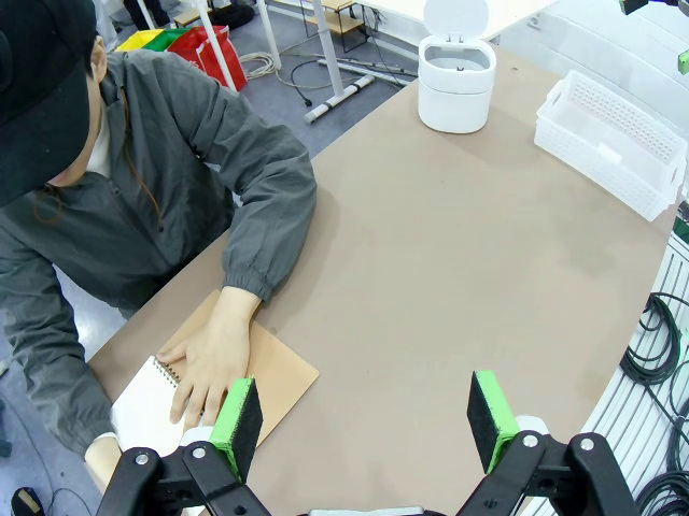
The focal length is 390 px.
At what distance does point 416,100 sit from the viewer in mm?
718

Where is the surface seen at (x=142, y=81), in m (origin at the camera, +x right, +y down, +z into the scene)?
(-0.281, -0.256, 0.456)

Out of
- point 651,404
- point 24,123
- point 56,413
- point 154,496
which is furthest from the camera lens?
point 651,404

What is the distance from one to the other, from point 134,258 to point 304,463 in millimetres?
421

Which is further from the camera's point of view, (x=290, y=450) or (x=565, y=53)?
(x=565, y=53)

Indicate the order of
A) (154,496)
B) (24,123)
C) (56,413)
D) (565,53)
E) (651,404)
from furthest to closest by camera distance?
(565,53) > (651,404) > (56,413) > (24,123) > (154,496)

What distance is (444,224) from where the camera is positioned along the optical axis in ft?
1.891

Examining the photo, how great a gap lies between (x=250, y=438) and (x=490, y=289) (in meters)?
0.464

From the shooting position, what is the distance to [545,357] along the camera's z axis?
0.460 meters

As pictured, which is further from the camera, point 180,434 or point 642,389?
point 642,389

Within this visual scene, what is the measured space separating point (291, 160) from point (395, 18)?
7.535ft

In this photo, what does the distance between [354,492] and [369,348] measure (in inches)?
7.38

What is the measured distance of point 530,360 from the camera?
1.516ft

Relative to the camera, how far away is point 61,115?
247mm

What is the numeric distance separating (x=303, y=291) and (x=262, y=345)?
96 mm

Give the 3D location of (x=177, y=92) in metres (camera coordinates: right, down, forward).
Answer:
(-0.243, -0.251, 0.499)

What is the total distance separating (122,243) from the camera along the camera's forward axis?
55.1 cm

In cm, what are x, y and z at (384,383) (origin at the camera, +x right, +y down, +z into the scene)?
(5.3, 15.2, 47.5)

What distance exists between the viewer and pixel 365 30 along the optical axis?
8.122 ft

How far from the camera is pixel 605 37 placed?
49.87 inches

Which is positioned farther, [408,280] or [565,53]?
[565,53]

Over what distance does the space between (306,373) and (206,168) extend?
0.382 m

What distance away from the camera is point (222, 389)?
1.544 feet
